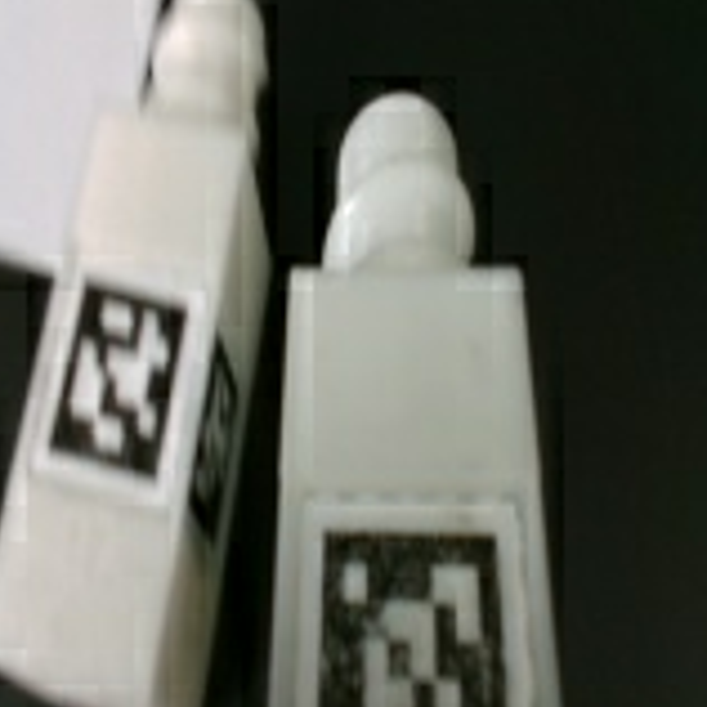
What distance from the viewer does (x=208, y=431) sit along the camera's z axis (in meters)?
0.127

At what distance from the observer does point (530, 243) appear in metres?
0.158

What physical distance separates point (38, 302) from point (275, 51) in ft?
0.211

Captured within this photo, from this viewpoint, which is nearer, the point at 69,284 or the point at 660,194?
the point at 69,284

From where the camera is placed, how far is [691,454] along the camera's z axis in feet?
0.474

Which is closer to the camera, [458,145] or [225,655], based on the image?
[225,655]

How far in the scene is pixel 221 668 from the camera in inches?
5.48

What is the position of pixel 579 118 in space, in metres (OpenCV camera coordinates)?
(0.052, -0.031, 0.165)

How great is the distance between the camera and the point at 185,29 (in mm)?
146

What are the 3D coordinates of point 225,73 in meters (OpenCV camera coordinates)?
(-0.026, -0.032, 0.146)

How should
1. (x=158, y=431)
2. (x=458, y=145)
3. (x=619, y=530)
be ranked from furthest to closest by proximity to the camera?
(x=458, y=145) > (x=619, y=530) > (x=158, y=431)

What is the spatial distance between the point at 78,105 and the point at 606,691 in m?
0.140

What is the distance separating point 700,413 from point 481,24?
71 mm

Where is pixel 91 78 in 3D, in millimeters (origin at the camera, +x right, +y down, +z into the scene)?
(-64, -38, 175)

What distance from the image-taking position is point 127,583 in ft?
0.374

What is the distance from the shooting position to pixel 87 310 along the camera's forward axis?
0.127m

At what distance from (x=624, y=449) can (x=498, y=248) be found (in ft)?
0.118

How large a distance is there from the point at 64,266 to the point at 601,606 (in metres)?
0.108

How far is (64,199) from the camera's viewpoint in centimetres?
16.7

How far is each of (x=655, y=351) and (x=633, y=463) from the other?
16 millimetres

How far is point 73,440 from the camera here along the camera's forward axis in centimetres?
12.1

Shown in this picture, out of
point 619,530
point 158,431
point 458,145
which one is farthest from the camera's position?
point 458,145
